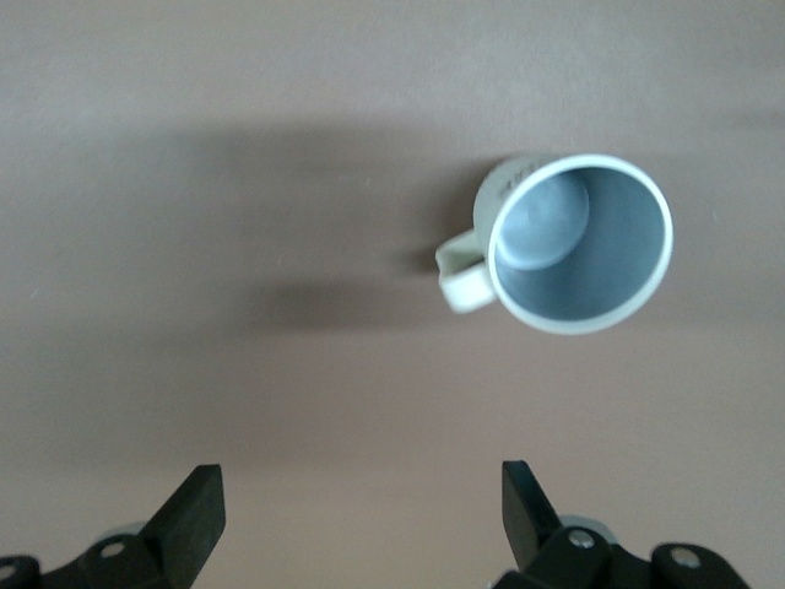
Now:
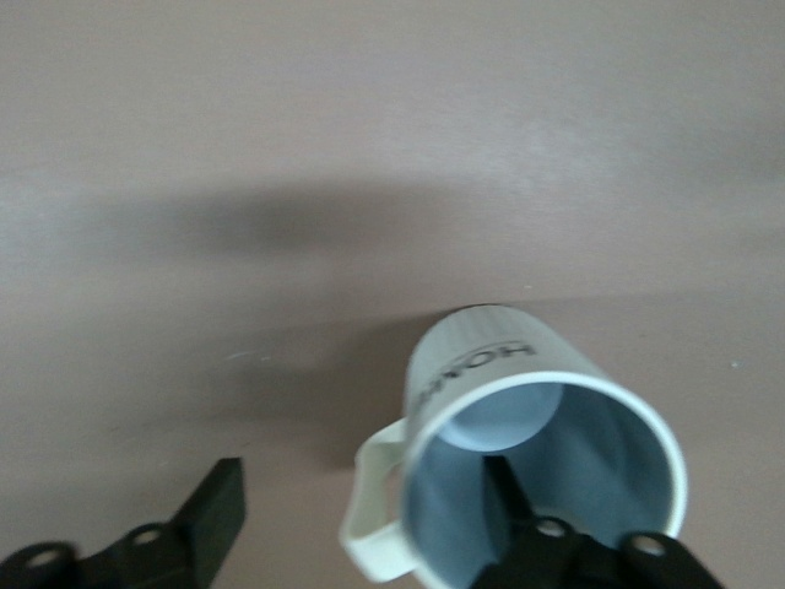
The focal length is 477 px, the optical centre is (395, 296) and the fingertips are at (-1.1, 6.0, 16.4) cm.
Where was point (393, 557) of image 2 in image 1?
[476, 285]
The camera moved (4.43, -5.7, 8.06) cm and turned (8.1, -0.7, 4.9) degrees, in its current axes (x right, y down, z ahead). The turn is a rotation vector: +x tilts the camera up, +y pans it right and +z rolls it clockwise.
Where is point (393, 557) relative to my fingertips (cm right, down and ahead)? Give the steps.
Same point in image 1: (476, 285)
Lens distortion: small
With the camera's turn undone = (476, 285) rotated by (-8.1, 0.7, -4.9) degrees = (484, 345)
Parallax in y = 345 − 557 = -212 px
Pixels from centre = 345 − 296 = 49 px
Depth = (focal length × move down − pixels from centre × move ahead) ÷ parallax = (477 × (-5.7) − 49 × 8.06) ÷ (-212) = (-2718.9 − 394.94) ÷ (-212) = -3113.84 ÷ (-212) = 14.7 cm
Right of the camera = (x − centre x) × depth ÷ focal length = (393 − 395) × 14.7 ÷ 477 = -0.1 cm
Down from the camera = (y − centre y) × depth ÷ focal length = (557 − 296) × 14.7 ÷ 477 = 8.0 cm
Offset = (right, down, depth) − fingertips = (-0.1, 8.0, 14.7) − (-1.1, 6.0, 16.4) = (1.0, 2.0, -1.7) cm
Would closing now pinch that exact spot? no
